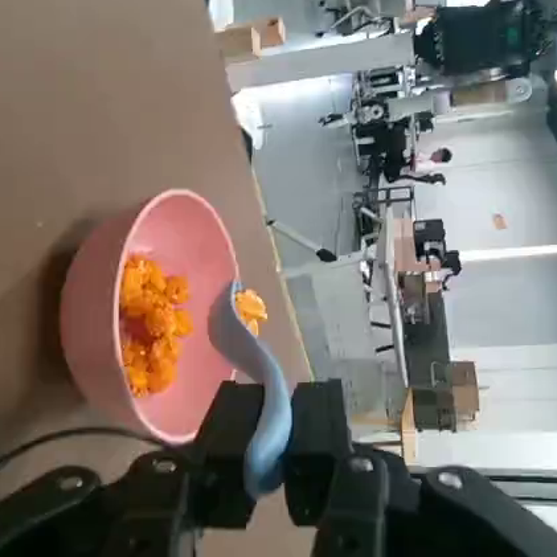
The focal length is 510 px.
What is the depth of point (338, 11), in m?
5.71
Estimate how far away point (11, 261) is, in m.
0.23
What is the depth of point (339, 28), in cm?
589.7
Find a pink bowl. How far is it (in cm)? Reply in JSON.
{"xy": [175, 229], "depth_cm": 31.9}
